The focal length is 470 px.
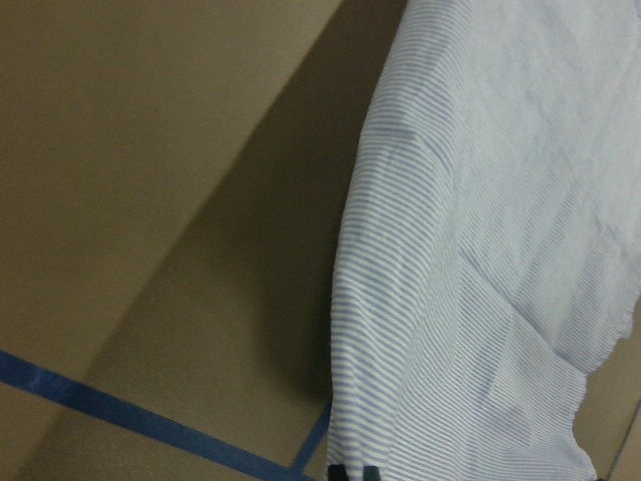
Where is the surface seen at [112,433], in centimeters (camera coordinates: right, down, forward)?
(-7.7, 7.0, 17.1)

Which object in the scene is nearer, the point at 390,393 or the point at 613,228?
the point at 390,393

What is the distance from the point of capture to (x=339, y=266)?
18.0 cm

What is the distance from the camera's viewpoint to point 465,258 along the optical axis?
0.831 ft

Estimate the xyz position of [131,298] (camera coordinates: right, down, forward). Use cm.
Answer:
(-6.9, 2.0, 16.9)

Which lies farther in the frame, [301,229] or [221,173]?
[301,229]

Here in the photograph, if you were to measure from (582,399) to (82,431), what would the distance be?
358mm

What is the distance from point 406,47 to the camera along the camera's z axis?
0.684 feet

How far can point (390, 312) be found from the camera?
175mm

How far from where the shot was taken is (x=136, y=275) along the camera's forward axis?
169 mm

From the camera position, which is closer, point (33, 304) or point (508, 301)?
point (33, 304)

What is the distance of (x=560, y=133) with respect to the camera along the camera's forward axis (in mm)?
298

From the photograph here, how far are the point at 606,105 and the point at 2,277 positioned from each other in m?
0.366

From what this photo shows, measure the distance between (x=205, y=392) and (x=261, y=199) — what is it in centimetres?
8.2

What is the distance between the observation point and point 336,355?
0.543ft

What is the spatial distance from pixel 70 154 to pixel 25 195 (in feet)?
0.062

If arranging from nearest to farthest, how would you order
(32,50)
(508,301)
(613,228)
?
1. (32,50)
2. (508,301)
3. (613,228)

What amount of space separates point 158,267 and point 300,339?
0.073m

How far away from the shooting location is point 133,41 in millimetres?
159

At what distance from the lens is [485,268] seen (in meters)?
0.267

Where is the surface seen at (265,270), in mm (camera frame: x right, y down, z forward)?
(-23, 11, 198)

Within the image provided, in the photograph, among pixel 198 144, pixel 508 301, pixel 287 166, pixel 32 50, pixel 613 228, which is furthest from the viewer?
pixel 613 228

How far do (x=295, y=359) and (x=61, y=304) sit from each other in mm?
99
